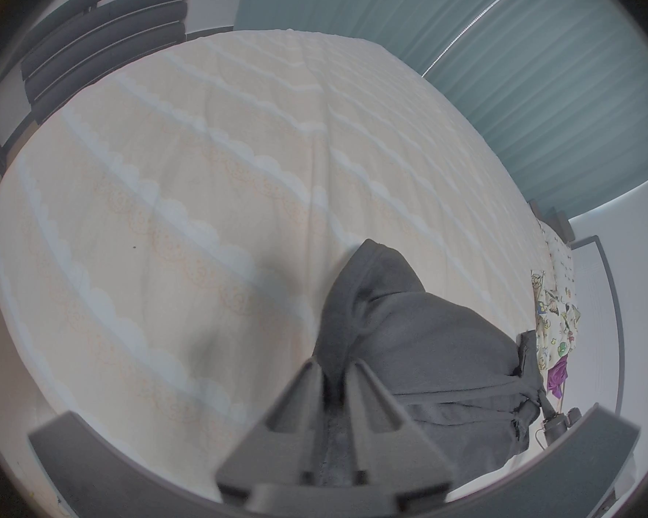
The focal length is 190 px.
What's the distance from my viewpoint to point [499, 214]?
369 millimeters
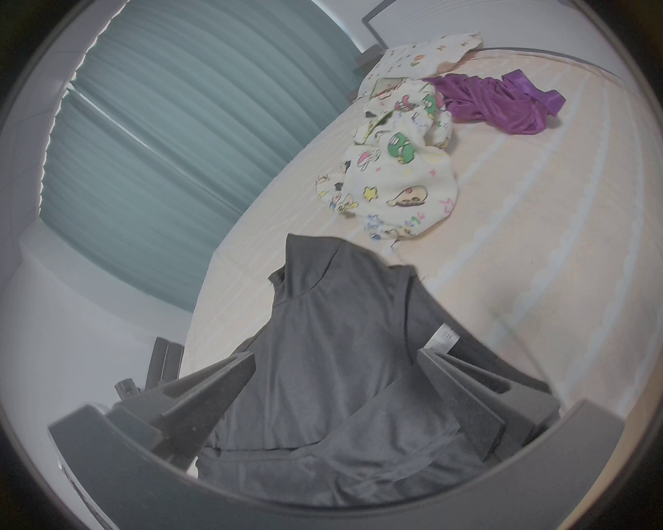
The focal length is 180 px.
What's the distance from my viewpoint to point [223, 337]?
439 millimeters
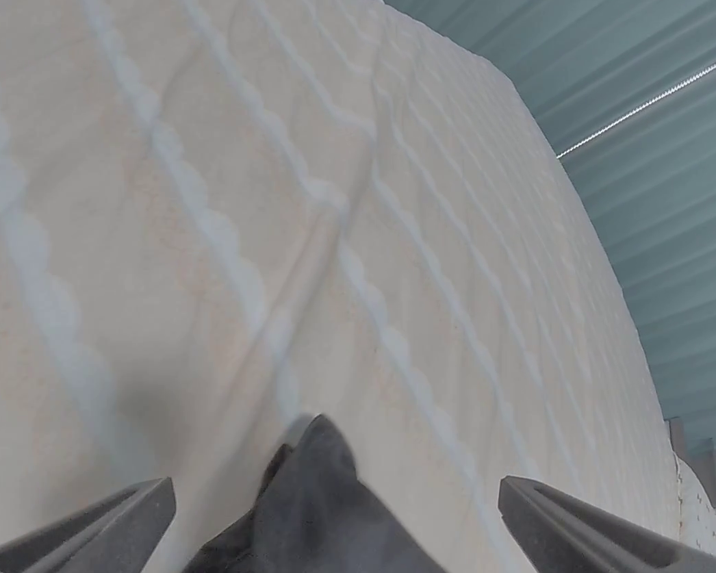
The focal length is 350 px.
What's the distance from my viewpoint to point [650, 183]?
1121 millimeters
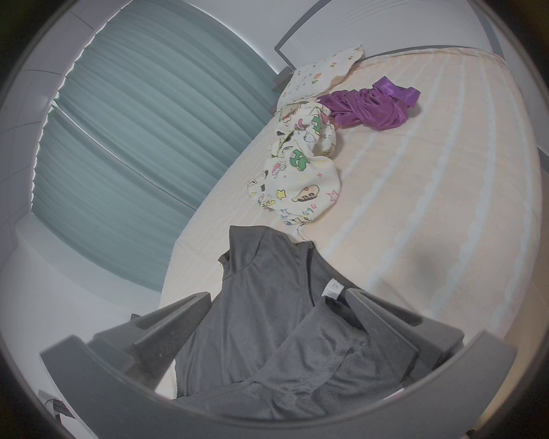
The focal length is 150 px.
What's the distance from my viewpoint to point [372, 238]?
177 millimeters
